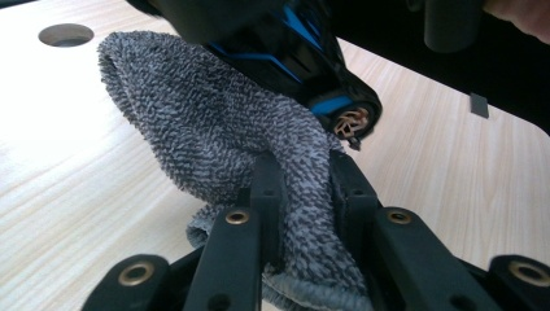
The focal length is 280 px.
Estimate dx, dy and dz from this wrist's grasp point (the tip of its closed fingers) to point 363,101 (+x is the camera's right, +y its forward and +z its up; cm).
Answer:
(2.7, 0.2, 3.0)

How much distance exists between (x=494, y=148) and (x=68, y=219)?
0.395 metres

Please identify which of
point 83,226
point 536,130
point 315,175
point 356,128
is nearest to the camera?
point 315,175

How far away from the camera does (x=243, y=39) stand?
9.1 cm

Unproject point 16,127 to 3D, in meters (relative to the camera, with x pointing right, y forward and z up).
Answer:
(-0.199, 0.214, 0.022)

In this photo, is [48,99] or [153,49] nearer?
[153,49]

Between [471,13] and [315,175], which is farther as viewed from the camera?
[471,13]

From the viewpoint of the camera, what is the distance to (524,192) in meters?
0.267

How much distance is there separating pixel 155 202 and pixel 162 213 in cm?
1.0

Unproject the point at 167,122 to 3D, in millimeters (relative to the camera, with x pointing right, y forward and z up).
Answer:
(-38, 99, 12)

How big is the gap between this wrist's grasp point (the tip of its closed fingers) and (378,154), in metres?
0.176

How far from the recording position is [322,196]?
3.35 inches

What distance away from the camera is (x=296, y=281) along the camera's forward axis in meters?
0.076

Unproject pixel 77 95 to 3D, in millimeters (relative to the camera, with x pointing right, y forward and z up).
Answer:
(-175, 246, 54)

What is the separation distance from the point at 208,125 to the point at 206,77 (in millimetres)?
18

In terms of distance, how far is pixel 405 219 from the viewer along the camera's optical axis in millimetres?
71

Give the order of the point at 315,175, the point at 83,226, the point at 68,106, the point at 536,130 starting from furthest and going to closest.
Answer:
the point at 536,130, the point at 68,106, the point at 83,226, the point at 315,175

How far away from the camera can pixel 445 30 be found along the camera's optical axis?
132mm

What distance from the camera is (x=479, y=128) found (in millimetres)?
322

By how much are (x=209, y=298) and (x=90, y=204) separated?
0.585ft

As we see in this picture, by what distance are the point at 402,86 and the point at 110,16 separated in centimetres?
36.8

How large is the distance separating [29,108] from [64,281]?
15.5cm

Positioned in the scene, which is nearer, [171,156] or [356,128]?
[171,156]

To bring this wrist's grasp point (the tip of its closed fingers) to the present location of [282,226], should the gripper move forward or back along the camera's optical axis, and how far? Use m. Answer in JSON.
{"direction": "back", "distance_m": 0.033}

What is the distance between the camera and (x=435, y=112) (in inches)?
12.93

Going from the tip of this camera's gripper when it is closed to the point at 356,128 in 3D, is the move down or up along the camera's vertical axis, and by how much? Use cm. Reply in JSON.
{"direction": "up", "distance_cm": 1.9}

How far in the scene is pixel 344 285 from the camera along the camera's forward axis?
72mm
